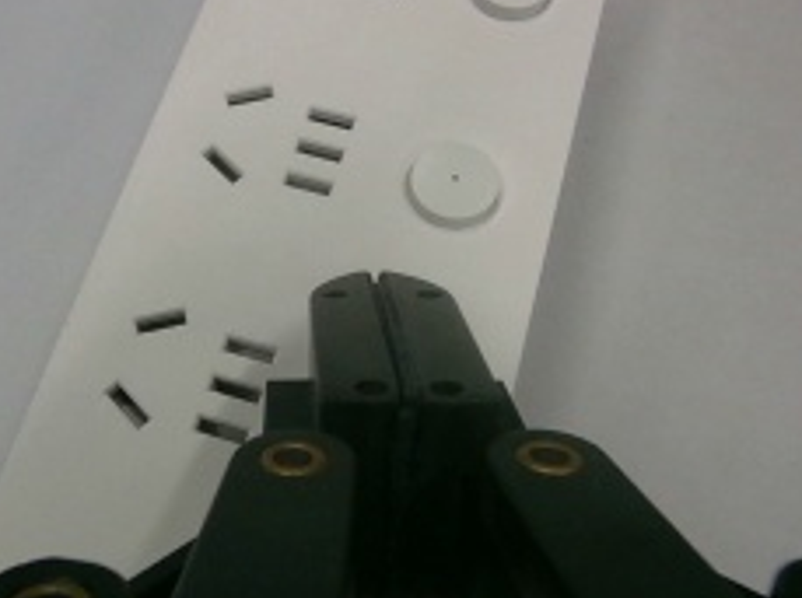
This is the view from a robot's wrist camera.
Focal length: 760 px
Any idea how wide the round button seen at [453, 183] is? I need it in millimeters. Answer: 15 mm
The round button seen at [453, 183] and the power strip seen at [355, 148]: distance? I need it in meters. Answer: 0.017 m
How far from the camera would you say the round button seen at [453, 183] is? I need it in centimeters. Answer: 12.1 cm
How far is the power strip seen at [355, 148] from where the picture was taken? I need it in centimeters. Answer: 12.5 cm
